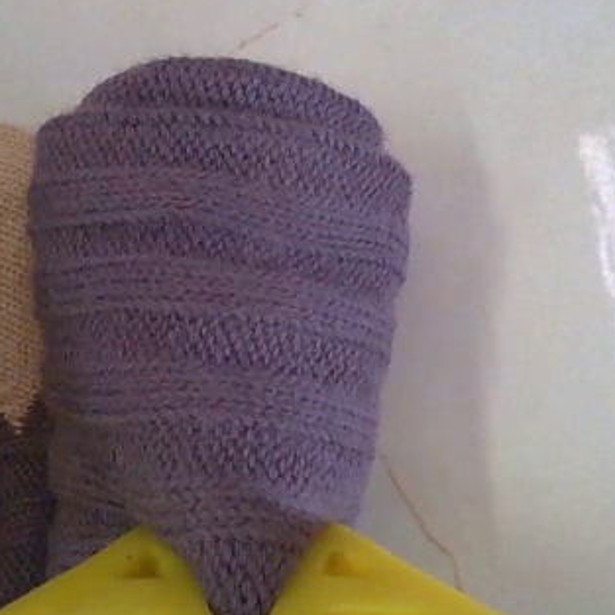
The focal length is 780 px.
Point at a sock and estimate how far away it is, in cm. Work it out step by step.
Location: (219, 201)
Opposite edges: (43, 372), (376, 415)
Size in pixels = √((376 - 43)² + (415 - 372)²) = 336 px
Physical size ≈ 4.5 cm
Distance = focal length · physical size / size in pixels = 780 · 4.5 / 336 = 10.4 cm
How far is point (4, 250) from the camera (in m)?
0.133
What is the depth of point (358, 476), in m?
0.099
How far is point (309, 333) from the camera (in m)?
0.097
